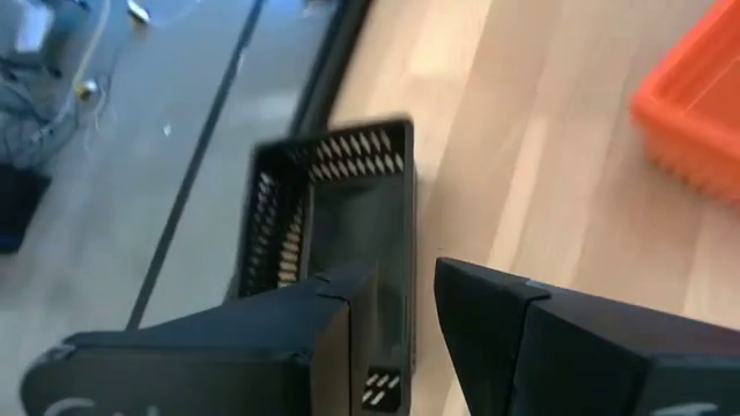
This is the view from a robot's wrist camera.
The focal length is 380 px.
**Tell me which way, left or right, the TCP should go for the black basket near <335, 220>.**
Left, I think.

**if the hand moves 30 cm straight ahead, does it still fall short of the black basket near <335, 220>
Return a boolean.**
false

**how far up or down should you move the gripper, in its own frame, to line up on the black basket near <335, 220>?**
The gripper should go 4.5 cm down.

